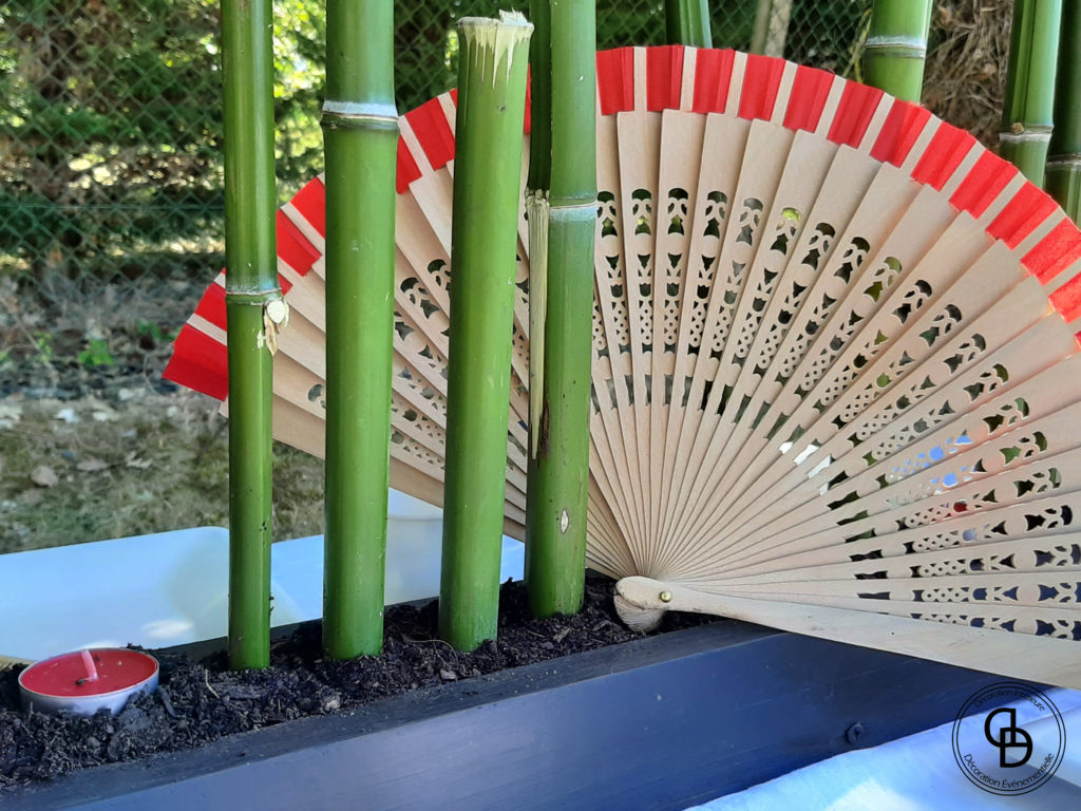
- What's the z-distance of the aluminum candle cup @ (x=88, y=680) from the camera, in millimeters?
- 437 mm or so.
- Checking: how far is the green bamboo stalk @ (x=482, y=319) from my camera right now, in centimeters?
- 45.3 cm, roughly.
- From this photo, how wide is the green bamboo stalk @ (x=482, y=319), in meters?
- About 0.018 m across.
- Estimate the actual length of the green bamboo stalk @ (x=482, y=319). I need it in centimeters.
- Estimated 18.5 cm.
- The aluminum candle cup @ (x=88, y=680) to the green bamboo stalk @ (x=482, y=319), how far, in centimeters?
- The distance is about 15.1 cm.
